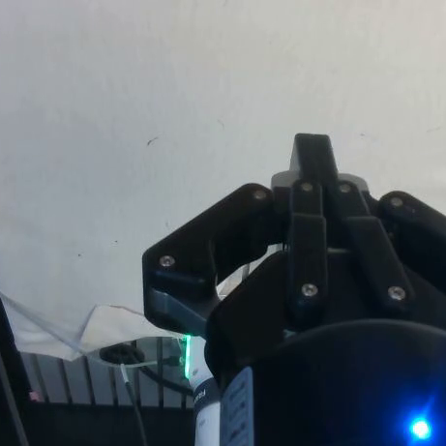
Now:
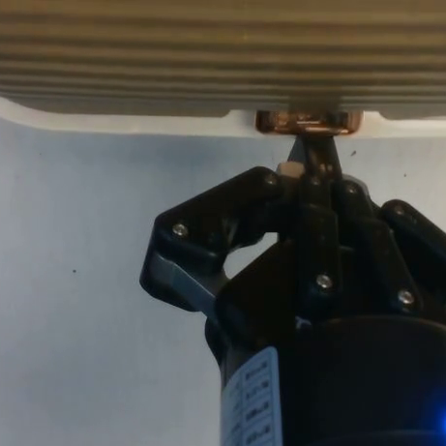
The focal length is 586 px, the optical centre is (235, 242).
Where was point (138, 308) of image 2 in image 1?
out of view
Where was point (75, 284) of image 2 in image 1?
out of view
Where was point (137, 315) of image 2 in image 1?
out of view
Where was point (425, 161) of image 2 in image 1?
out of view
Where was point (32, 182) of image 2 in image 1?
out of view
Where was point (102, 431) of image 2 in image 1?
[99, 89]
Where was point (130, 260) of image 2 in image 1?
out of view
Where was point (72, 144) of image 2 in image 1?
out of view
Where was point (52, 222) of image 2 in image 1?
out of view
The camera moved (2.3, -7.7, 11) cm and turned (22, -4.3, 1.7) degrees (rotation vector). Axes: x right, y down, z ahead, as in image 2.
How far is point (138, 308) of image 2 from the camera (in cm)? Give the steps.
Same point in image 1: out of view, so can't triangulate
Estimated depth ≈ 45.7 cm
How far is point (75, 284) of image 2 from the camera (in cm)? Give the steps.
Same point in image 1: out of view, so can't triangulate
Estimated depth ≈ 45.2 cm
